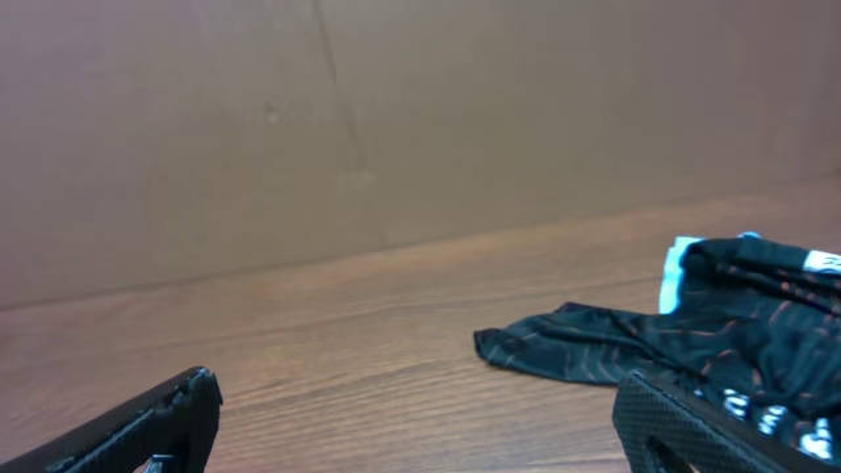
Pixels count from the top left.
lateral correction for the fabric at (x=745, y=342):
right
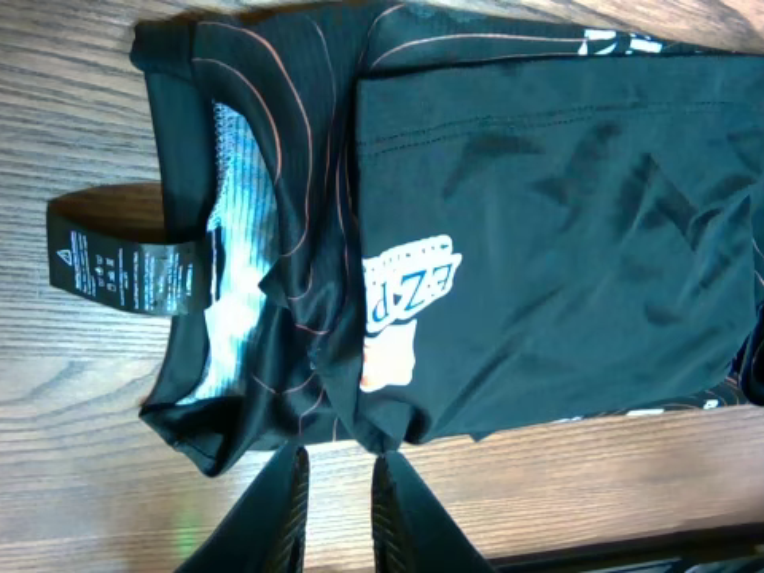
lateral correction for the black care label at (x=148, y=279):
left
